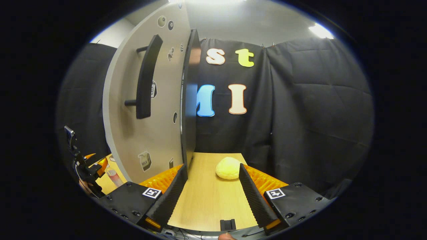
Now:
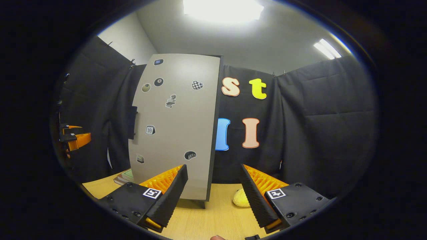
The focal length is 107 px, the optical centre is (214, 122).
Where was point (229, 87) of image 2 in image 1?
[214, 57]
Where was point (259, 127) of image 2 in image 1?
[245, 93]
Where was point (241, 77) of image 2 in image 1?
[227, 48]
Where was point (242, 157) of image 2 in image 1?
[229, 123]
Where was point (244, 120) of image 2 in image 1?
[230, 86]
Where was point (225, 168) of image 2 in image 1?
[211, 136]
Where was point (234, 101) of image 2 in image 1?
[219, 69]
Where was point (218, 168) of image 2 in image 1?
[203, 135]
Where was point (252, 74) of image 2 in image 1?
[239, 45]
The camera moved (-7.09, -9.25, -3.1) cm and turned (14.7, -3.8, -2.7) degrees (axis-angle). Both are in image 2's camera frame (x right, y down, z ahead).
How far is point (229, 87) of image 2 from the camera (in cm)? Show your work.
In image 1: (214, 57)
Lens distortion: too large to triangulate
Estimated depth ≈ 97.9 cm
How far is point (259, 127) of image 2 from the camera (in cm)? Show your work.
In image 1: (245, 93)
Lens distortion: too large to triangulate
Estimated depth ≈ 93.9 cm
